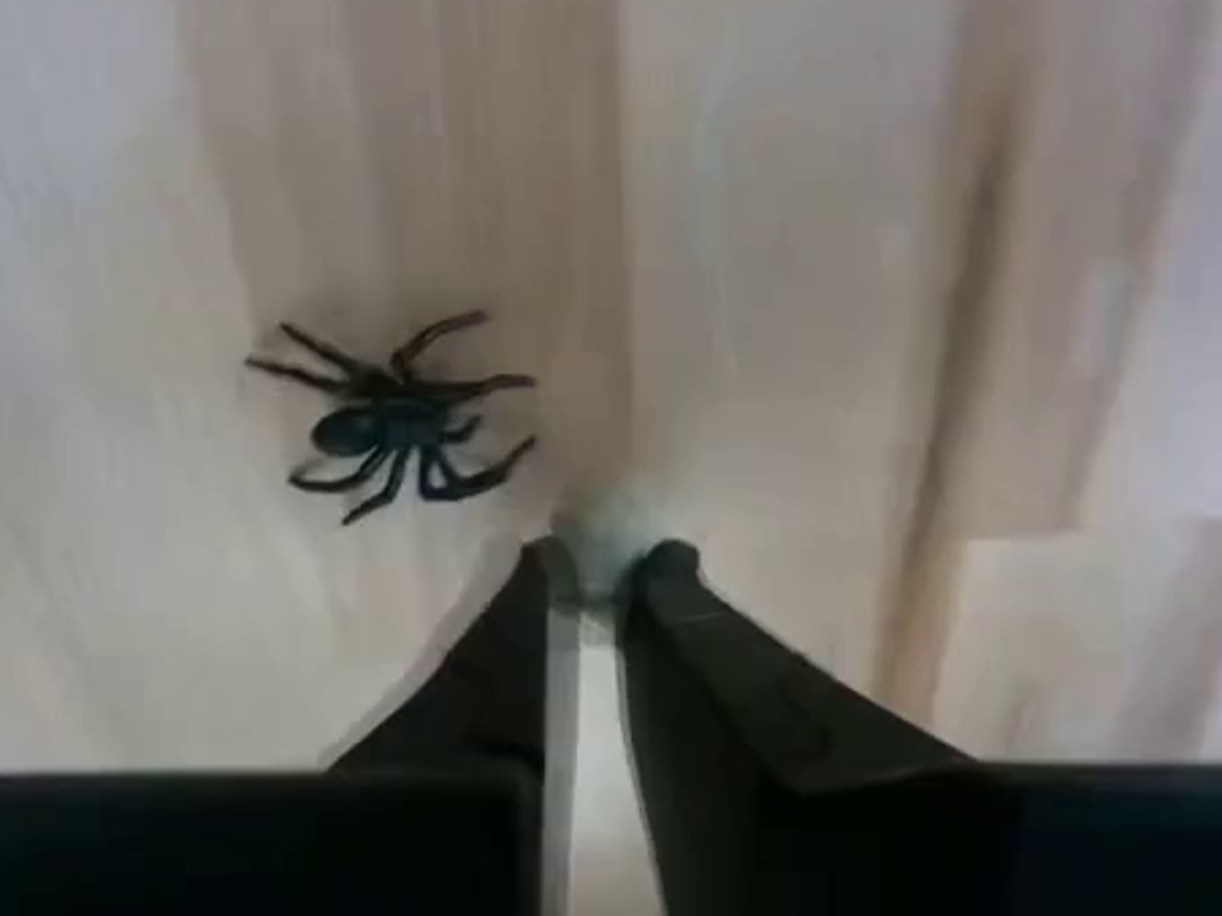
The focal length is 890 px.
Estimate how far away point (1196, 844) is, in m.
0.037
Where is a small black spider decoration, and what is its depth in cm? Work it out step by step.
Pixel: (391, 424)
Opposite edges: (318, 423), (533, 377)
Apparent span = √((533 - 318)² + (423 - 377)²) = 220 px
True span ≈ 2.6 cm
Depth = focal length × true span / apparent span = 890 × 2.6 / 220 = 10.5 cm
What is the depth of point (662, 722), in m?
0.082
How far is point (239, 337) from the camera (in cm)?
9.9
